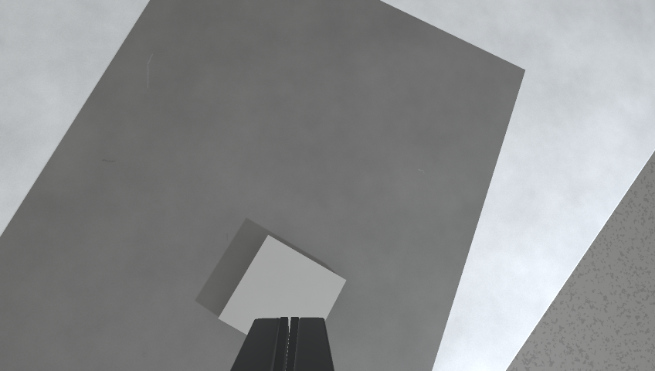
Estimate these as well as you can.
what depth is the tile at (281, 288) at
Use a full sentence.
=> The distance from the camera to the tile at (281, 288) comes out to 0.313 metres.
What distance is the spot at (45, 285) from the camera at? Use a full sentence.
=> The spot at (45, 285) lies at roughly 0.298 metres from the camera.
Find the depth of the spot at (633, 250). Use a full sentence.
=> The z-distance from the camera to the spot at (633, 250) is 1.287 metres.
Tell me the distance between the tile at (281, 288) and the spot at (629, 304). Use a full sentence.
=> The estimated distance from the spot at (629, 304) to the tile at (281, 288) is 1.343 metres.
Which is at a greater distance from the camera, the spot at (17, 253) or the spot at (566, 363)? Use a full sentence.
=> Depth comparison of the spot at (17, 253) and the spot at (566, 363): the farther is the spot at (566, 363).
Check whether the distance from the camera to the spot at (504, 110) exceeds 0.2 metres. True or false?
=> true
